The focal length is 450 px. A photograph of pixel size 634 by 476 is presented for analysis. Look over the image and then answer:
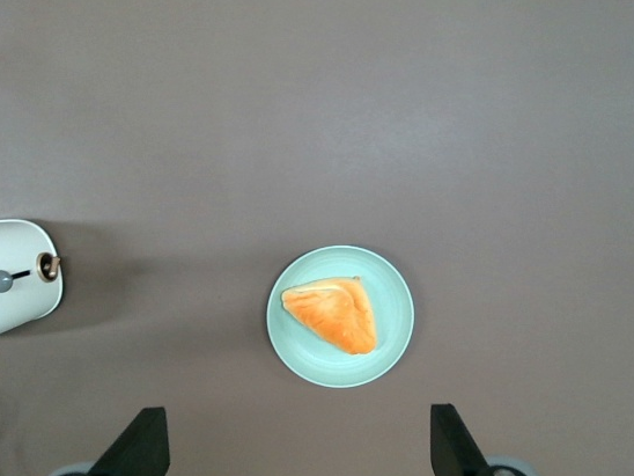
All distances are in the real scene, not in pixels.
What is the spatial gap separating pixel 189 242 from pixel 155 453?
1.662 feet

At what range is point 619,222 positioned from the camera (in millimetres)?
607

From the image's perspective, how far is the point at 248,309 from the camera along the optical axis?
2.055 feet

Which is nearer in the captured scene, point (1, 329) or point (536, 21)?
point (1, 329)

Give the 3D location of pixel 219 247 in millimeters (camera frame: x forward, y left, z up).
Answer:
(617, 134, -13)

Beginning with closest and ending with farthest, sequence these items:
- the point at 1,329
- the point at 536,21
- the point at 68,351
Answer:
the point at 1,329, the point at 536,21, the point at 68,351

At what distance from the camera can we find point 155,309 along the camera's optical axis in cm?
62.8

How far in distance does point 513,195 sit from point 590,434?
1.258 feet

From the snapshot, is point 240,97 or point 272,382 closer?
point 240,97

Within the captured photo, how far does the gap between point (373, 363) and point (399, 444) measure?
140mm

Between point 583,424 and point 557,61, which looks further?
point 583,424

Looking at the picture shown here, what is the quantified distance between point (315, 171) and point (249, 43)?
18.6cm

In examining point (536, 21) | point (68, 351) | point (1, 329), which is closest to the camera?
point (1, 329)

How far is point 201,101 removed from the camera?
59.5 centimetres

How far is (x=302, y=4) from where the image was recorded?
1.905ft

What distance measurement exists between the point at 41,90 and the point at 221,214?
0.931 ft

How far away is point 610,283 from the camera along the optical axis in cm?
61.7

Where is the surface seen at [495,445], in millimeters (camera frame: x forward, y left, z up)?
(646, -267, -310)

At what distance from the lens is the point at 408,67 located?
588mm

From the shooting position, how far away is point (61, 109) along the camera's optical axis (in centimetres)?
59.9

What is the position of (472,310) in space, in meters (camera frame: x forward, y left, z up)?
(0.623, -0.221, -0.104)

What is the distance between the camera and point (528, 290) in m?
0.62

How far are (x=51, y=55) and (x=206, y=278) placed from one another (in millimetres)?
353
